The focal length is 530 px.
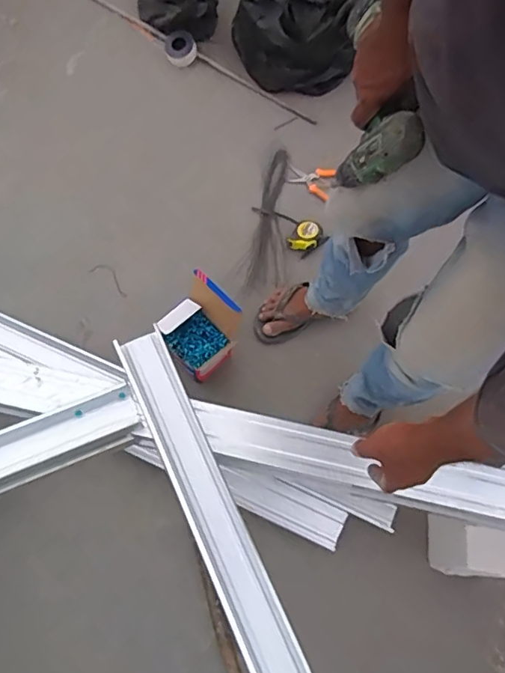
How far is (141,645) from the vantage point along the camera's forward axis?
0.969 meters

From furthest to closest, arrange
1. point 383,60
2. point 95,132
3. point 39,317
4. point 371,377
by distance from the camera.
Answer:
point 95,132, point 39,317, point 371,377, point 383,60

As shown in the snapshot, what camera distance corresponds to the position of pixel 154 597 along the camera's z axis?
0.993 m

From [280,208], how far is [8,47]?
916mm

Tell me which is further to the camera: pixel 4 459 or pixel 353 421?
pixel 353 421

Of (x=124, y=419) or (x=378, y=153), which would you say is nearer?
(x=378, y=153)

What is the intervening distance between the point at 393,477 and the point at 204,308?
613 millimetres

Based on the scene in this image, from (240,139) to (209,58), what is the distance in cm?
27.6

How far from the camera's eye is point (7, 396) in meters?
0.872

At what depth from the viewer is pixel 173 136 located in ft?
4.816

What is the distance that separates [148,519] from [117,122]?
1061 mm

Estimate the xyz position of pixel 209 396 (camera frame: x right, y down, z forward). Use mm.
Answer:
(-98, 134, 1194)

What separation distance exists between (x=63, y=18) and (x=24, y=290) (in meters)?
0.855

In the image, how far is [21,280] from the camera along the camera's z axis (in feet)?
4.137

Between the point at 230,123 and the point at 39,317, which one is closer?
the point at 39,317

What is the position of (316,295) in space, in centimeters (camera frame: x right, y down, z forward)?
(14.0, -9.1, 117.5)

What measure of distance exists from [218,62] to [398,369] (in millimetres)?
1093

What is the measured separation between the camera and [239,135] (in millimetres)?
1441

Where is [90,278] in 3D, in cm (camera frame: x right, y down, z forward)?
(-39.5, -14.2, 128.2)

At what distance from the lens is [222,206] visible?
53.90 inches

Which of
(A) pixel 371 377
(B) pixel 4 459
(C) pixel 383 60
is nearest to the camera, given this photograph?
(C) pixel 383 60

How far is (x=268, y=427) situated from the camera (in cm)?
84.9

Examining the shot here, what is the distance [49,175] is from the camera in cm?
140.2
